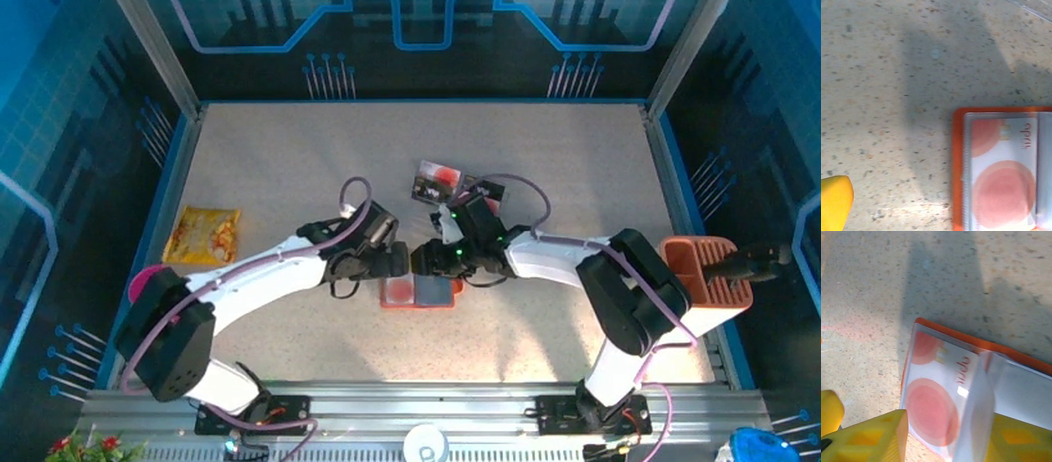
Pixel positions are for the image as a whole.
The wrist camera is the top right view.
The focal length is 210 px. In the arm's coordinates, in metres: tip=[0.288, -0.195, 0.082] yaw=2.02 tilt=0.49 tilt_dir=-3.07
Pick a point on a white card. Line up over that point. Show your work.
White card: at (1002, 182)
Going straight down, the gripper lands at: (938, 153)
Gap right in the picture ~ 0.049 m
Gap up in the picture ~ -0.023 m
Picture right, in the arm's axes = (cos(yaw), sin(yaw)) = (cos(2.02), sin(2.02)) = (-0.434, 0.901)
Picture up, in the arm's axes = (-sin(yaw), cos(yaw)) = (-0.901, -0.434)
Move = gap right * picture right + gap up * picture up = 0.049 * (-0.434, 0.901) + (-0.023) * (-0.901, -0.434) = (-0.001, 0.054) m
Target = tip + move = (0.288, -0.195) + (-0.001, 0.054) = (0.287, -0.141) m
Distance to move = sqrt((-0.001)**2 + 0.054**2) = 0.054 m
Already lined up (within 0.02 m)? 0.054 >= 0.02, so no
